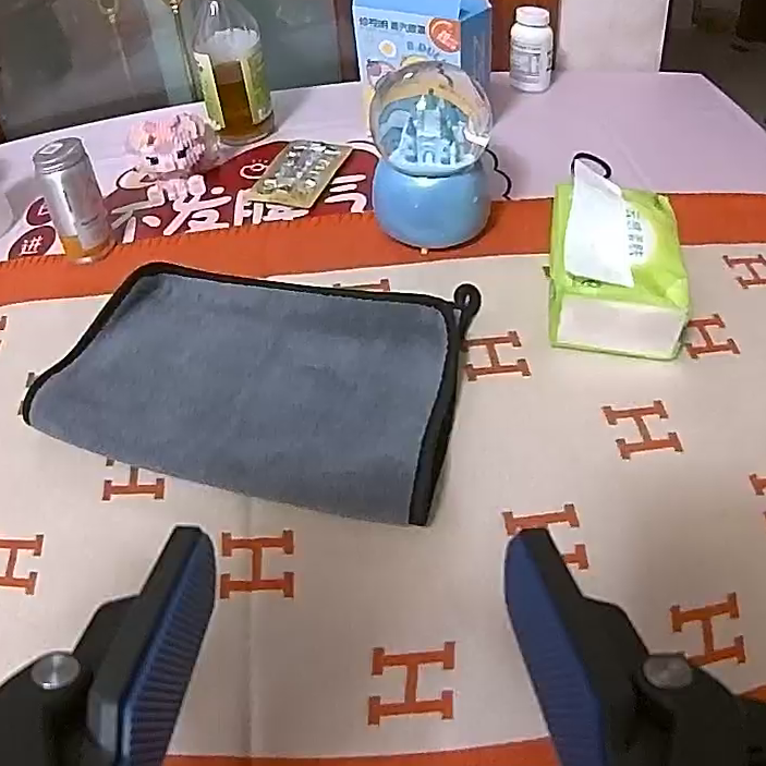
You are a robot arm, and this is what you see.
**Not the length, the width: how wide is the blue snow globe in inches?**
3.3 in.

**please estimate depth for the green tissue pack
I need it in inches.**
18.1 in.

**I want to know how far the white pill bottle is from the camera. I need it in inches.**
27.5 in.

